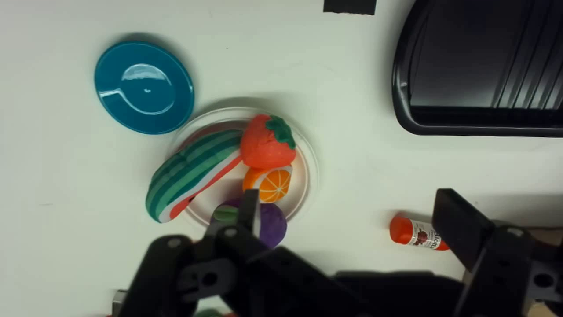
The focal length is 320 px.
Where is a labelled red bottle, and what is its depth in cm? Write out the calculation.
Pixel: (420, 233)
Edges: (417, 245), (423, 222)
Apparent span = sqrt((423 - 417)^2 + (245 - 222)^2) = 24 px
Actual span: about 3.0 cm
Distance from the camera = focal length * actual span / apparent span = 320 * 3.0 / 24 = 40.0 cm
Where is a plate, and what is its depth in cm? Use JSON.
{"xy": [303, 176], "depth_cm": 38.5}
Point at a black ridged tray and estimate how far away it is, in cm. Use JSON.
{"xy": [475, 79], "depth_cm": 34.2}
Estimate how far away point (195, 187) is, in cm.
32.2
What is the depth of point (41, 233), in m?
0.42
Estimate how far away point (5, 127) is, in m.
0.35
